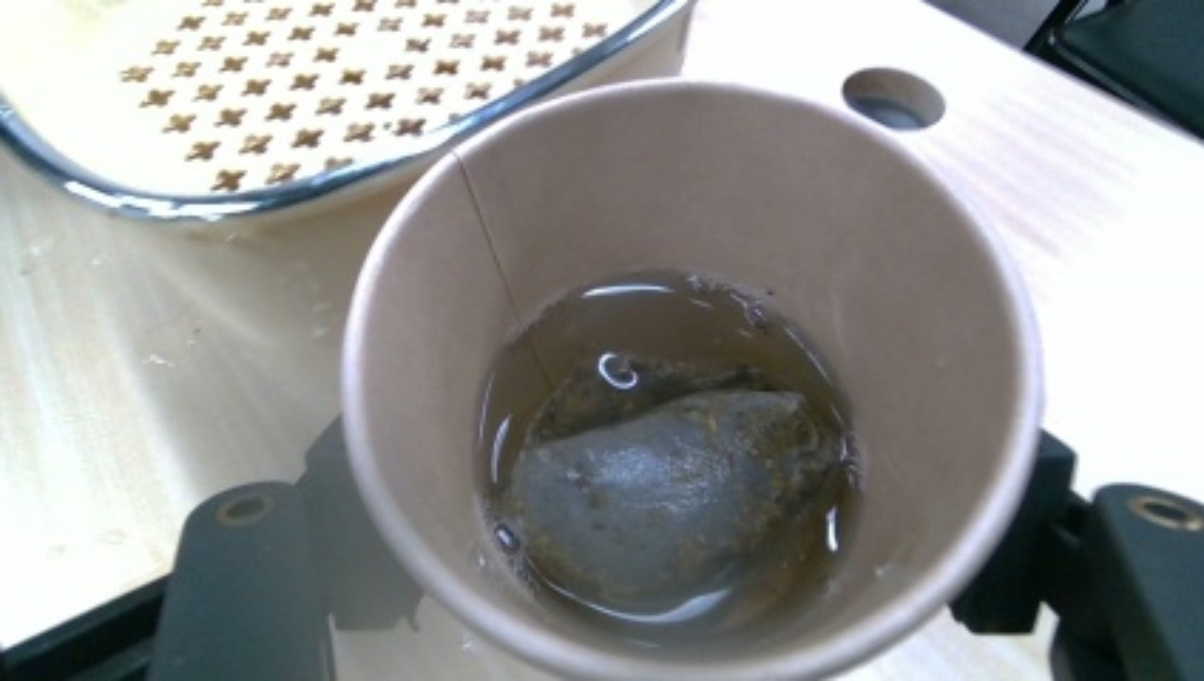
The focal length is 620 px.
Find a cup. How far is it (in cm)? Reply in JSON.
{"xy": [734, 183], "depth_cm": 9.8}
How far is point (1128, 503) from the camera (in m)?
0.06
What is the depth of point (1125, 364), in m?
0.22
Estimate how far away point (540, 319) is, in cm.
12.2
